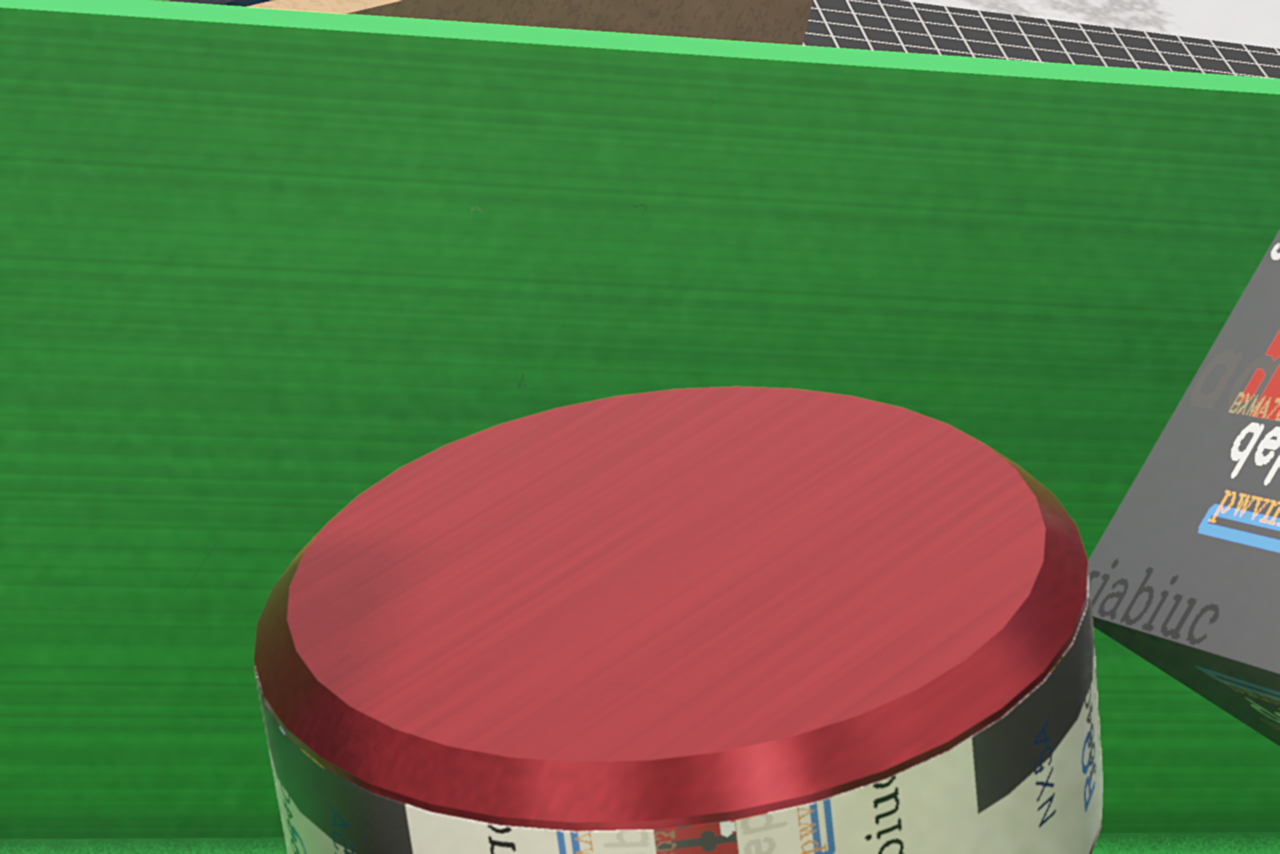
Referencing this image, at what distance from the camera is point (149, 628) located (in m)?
0.487

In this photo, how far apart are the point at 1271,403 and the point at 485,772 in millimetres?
119

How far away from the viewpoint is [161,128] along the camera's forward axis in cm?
45.3

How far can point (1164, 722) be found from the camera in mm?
543

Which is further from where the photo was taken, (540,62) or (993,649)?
(540,62)

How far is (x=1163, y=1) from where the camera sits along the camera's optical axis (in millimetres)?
3754

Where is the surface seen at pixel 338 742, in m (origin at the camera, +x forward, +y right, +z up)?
(0.362, -0.029, -0.030)

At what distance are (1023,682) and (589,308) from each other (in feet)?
0.444

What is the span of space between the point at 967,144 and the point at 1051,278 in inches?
0.98

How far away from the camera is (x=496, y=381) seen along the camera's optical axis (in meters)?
0.483

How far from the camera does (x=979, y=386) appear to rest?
0.505 m

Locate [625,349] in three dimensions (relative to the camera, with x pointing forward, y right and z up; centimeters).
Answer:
(48.6, -0.2, 1.0)

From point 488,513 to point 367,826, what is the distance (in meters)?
0.046

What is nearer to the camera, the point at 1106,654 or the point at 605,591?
the point at 605,591

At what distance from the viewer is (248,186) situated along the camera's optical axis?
460 millimetres

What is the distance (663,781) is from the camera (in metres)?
0.347

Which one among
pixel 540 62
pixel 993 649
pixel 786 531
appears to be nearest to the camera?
pixel 993 649

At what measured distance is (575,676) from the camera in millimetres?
363

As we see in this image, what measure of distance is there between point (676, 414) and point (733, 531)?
0.029 meters

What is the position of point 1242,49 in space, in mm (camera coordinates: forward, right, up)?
(877, 140, 88)

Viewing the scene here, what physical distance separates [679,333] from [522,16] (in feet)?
0.476

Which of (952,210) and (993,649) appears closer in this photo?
(993,649)

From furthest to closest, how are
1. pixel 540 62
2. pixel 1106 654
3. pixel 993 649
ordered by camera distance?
1. pixel 1106 654
2. pixel 540 62
3. pixel 993 649
